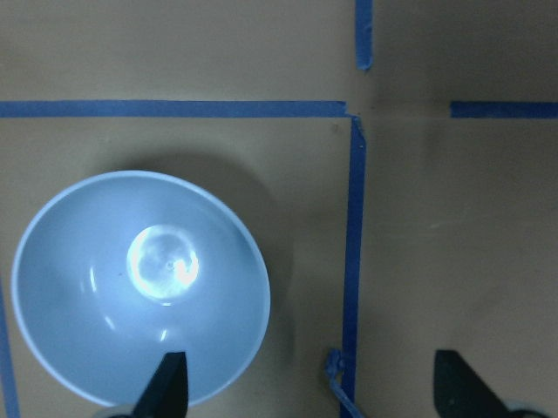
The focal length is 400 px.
### please estimate depth for the surface at (408, 253)
roughly 26.4 cm

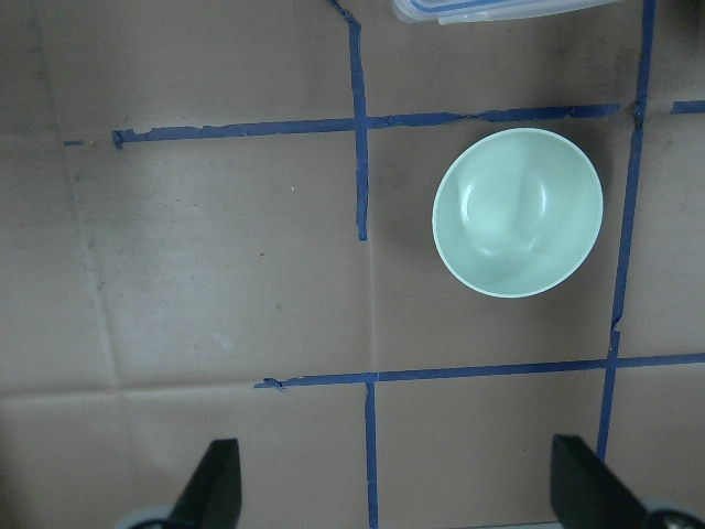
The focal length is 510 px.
### please estimate depth for the surface at (313, 317)
roughly 47.3 cm

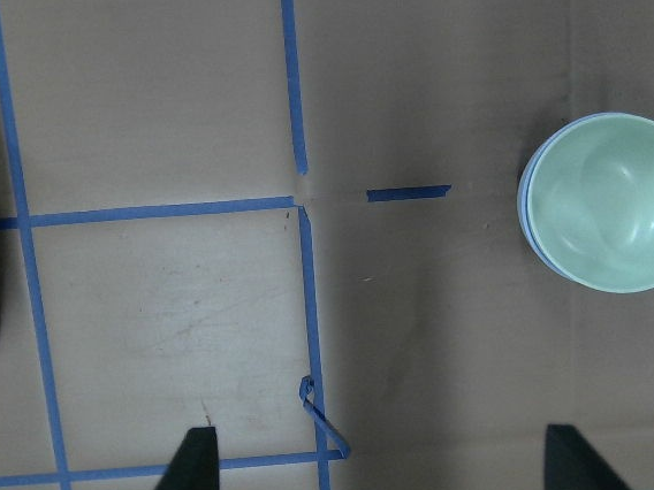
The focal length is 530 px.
### please estimate depth for the surface at (587, 332)
roughly 48.3 cm

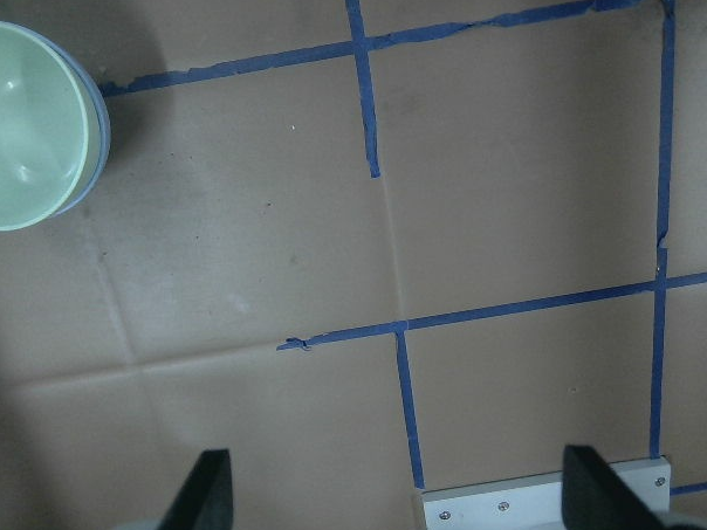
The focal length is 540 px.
### please estimate depth for the surface at (93, 171)
roughly 37.9 cm

